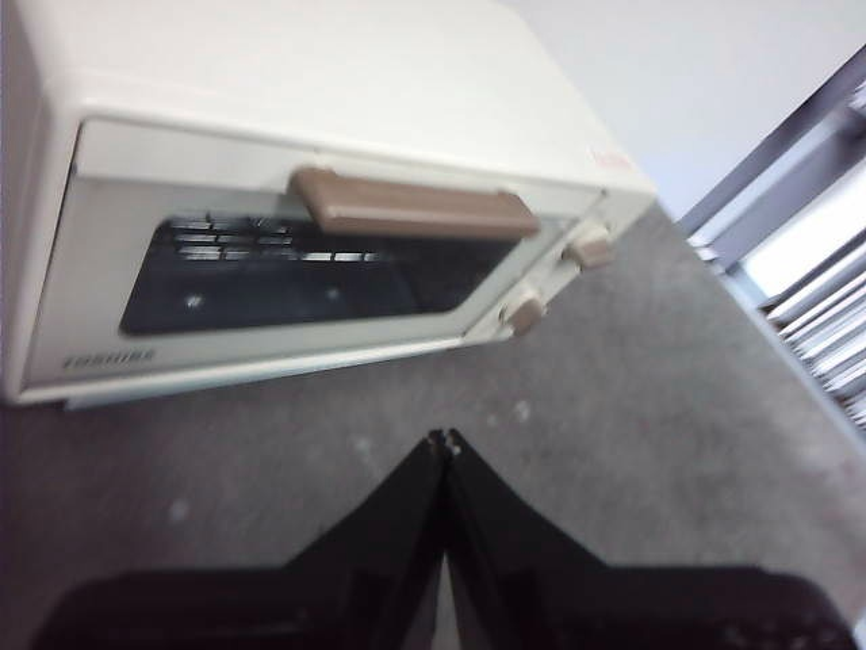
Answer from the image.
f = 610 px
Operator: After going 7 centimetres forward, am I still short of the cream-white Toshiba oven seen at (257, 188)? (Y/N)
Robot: Y.
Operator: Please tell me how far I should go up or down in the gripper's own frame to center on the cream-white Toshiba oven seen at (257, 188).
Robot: Up by 3.6 centimetres.
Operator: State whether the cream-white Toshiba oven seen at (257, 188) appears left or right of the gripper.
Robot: left
